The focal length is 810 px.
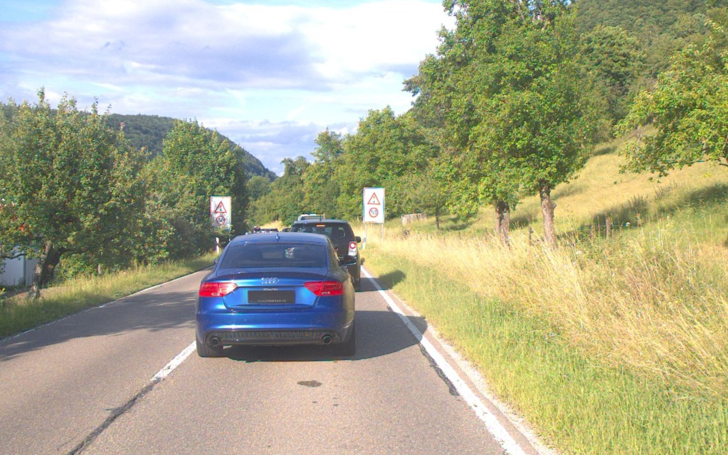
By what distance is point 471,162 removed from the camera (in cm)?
2616

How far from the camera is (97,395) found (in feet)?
24.3

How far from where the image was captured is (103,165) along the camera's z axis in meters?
26.8

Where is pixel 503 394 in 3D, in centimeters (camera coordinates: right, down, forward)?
(124, 142, 727)

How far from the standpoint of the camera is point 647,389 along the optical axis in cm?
640

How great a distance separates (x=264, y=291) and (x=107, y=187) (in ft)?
63.2

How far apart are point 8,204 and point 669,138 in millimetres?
19239

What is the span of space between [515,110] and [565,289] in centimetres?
1021

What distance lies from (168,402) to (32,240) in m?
21.7

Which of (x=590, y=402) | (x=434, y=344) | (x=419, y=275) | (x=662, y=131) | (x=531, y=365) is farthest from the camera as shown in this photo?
(x=662, y=131)

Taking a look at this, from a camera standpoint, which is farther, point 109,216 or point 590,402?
point 109,216

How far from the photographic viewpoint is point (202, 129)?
5752 centimetres

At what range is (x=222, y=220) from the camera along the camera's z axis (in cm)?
5106

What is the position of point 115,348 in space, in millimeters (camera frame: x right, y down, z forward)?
(-3155, 1465, 10294)

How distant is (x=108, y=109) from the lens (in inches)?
1033

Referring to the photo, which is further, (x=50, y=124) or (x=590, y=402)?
(x=50, y=124)

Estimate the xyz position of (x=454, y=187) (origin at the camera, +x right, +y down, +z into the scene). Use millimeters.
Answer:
(2971, -1238, 26514)

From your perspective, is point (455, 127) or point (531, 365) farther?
point (455, 127)

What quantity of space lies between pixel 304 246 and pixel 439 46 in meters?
19.6

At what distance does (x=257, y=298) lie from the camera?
8.50 m

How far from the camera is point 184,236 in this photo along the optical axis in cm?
4534

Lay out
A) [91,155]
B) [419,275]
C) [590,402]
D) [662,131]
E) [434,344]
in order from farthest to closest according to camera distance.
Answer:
1. [91,155]
2. [662,131]
3. [419,275]
4. [434,344]
5. [590,402]

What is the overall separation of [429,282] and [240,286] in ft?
31.5
